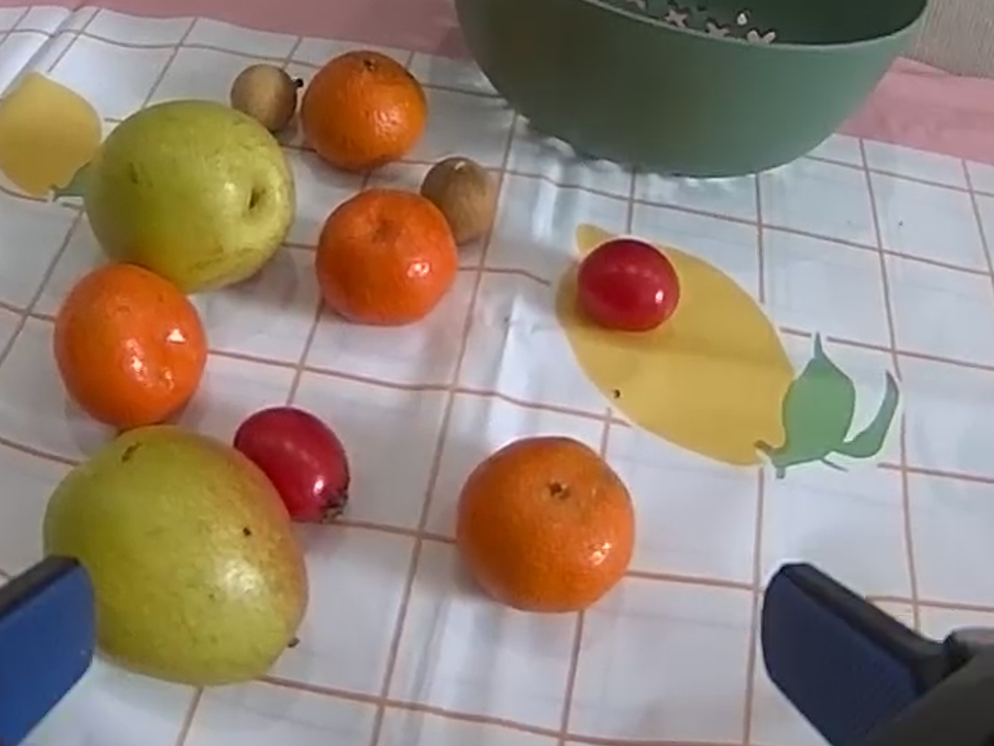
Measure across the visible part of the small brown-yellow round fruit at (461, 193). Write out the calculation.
Actual size: about 2.8 cm
Edges: (439, 162), (489, 230)
Size in the image = sqrt((489 - 439)^2 + (230 - 162)^2) = 84 px
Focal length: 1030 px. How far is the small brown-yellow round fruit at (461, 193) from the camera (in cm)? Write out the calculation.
Distance from the camera = focal length * actual size / size in the image = 1030 * 2.8 / 84 = 34.3 cm
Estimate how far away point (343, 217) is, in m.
0.31
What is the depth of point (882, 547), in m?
0.28
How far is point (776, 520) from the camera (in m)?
0.29
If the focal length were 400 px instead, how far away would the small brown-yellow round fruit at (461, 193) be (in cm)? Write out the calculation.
Distance from the camera = focal length * actual size / size in the image = 400 * 2.8 / 84 = 13.3 cm
